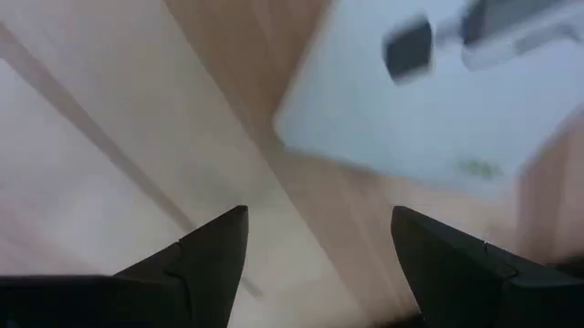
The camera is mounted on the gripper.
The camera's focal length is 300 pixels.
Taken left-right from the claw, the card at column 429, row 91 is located 1.1 in to the right.
